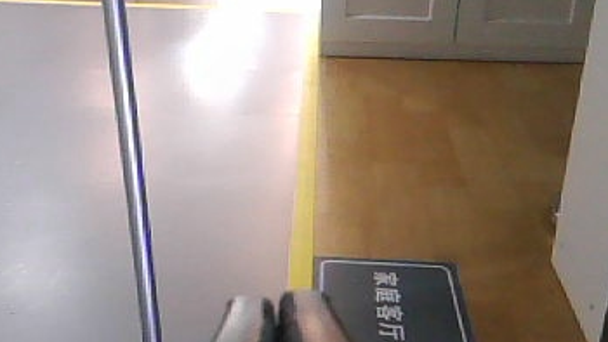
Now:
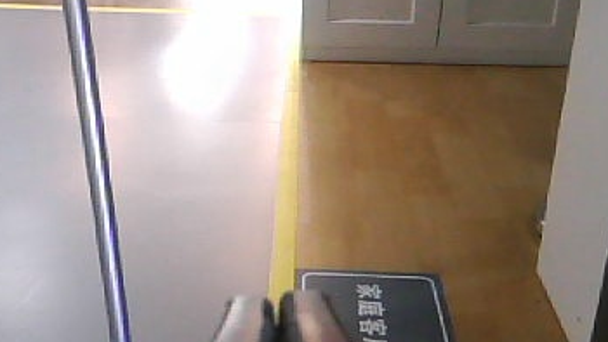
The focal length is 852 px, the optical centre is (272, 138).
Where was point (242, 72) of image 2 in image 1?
[261, 66]
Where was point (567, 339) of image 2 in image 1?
[579, 326]
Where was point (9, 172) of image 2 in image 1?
[34, 161]
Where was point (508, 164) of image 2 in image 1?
[523, 158]
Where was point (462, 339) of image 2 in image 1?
[477, 325]
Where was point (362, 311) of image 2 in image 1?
[378, 297]
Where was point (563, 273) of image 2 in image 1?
[577, 262]
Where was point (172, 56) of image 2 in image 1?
[193, 51]
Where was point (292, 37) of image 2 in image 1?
[311, 33]
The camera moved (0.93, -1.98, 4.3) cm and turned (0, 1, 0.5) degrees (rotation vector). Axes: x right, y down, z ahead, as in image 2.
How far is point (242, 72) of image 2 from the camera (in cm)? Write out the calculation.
Match in image 1: (261, 66)
Lens distortion: small
Without the rotation = (261, 66) rotated by (0, -1, -0.5) degrees = (245, 66)
Shift in y = 66 - 72 = -6 px, too small to triangulate
Estimated depth ≈ 283.6 cm
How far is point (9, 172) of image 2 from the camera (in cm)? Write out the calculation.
Match in image 1: (34, 161)
Lens distortion: small
Without the rotation = (34, 161) rotated by (0, -1, -0.5) degrees = (18, 163)
Shift in x = 18 - 9 = 9 px, too small to triangulate
Estimated depth ≈ 217.4 cm
